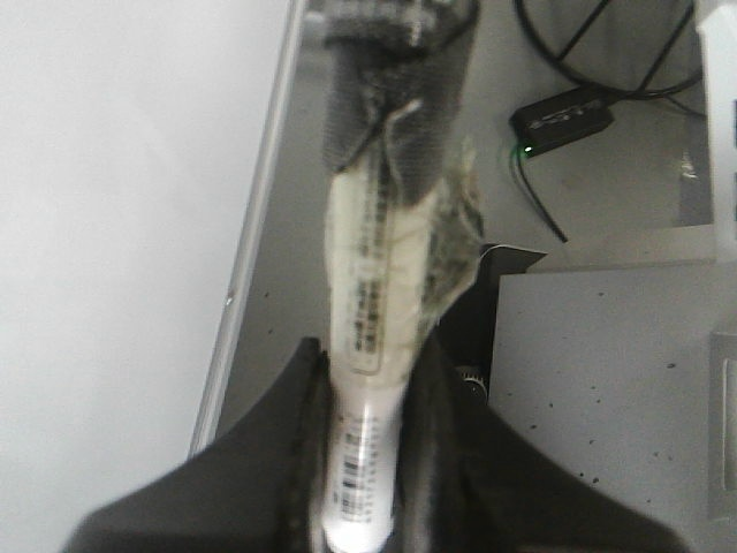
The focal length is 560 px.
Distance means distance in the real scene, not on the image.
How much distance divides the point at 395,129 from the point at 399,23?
0.55 inches

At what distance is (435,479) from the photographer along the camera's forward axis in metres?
0.075

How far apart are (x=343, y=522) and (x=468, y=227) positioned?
6.0cm

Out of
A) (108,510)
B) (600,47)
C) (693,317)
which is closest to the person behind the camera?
(108,510)

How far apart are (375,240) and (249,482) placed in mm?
39

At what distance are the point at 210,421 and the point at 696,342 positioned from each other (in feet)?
1.418

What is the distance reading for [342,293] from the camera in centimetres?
9.3

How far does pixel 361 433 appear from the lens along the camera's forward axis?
0.327 feet

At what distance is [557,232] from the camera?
113.9 centimetres

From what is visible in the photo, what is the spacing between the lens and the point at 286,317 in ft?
3.367

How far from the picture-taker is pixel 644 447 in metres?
0.537

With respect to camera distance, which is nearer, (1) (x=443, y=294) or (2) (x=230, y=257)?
(1) (x=443, y=294)

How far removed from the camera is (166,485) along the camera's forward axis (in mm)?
63

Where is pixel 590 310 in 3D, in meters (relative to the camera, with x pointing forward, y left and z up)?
(0.675, -0.262, -0.071)

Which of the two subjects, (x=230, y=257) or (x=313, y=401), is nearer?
(x=313, y=401)

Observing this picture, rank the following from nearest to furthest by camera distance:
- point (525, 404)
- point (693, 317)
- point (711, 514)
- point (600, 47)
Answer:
point (711, 514) < point (693, 317) < point (525, 404) < point (600, 47)

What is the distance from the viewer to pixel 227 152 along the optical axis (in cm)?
35.0

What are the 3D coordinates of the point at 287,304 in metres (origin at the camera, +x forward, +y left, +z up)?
(1.033, 0.151, -0.098)

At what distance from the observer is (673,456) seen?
1.647 ft

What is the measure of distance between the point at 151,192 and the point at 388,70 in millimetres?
279

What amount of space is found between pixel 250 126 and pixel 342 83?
11.56 inches

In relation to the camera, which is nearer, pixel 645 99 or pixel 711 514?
pixel 711 514

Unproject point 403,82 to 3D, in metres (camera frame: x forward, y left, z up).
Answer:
(0.078, -0.005, 0.023)
